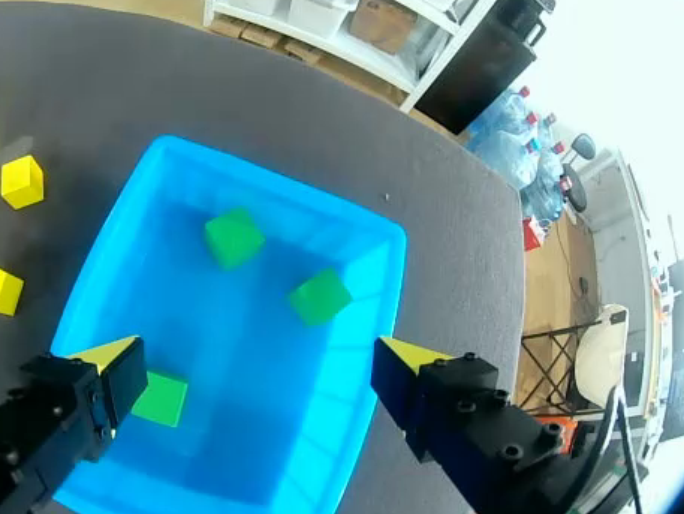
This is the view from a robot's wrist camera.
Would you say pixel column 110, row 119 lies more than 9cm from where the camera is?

Yes.

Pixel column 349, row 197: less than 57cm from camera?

Yes.

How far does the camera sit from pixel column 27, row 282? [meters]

~0.15m.

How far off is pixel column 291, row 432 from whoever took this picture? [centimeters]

~20cm.

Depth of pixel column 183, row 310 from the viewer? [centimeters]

~19cm.

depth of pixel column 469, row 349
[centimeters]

~30cm.

